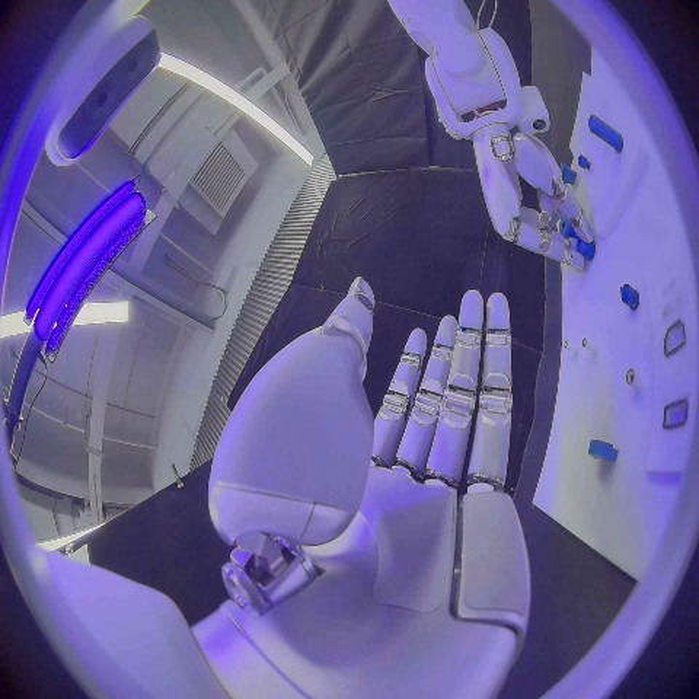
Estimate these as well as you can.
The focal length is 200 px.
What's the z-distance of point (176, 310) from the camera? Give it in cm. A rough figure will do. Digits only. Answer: 120
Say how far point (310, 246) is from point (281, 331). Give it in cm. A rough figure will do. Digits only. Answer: 46
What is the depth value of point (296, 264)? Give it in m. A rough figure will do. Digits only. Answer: 1.19
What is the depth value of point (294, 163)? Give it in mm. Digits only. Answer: 1668
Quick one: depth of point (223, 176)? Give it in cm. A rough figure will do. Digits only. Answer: 140
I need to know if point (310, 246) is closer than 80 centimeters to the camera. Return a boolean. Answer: False
